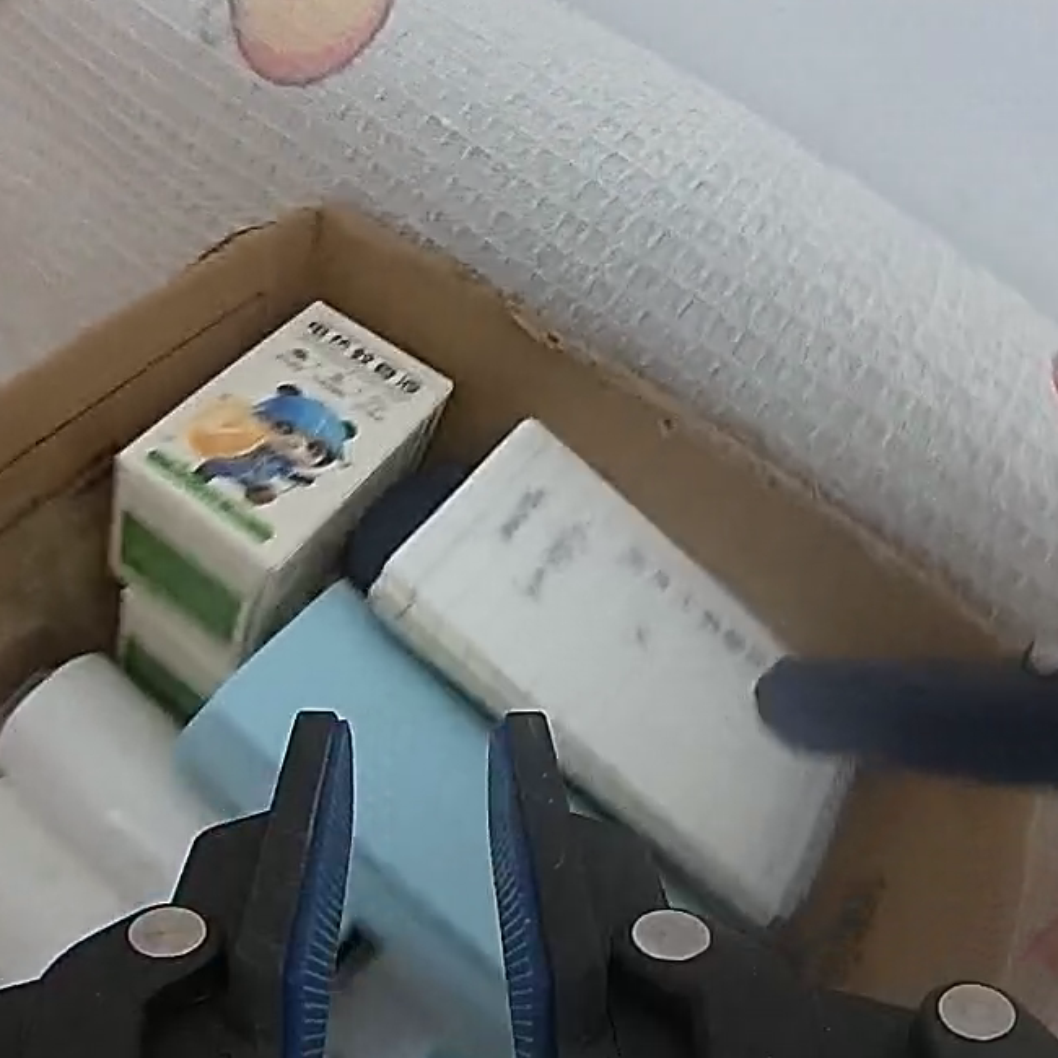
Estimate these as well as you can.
Q1. Should the camera swing left or right to bring the cartoon-printed carton near (236,502) toward the centre of the view?
A1. left

Q2. After a vertical flip of this frame, where would the cartoon-printed carton near (236,502) appear: right or left?
A2. left

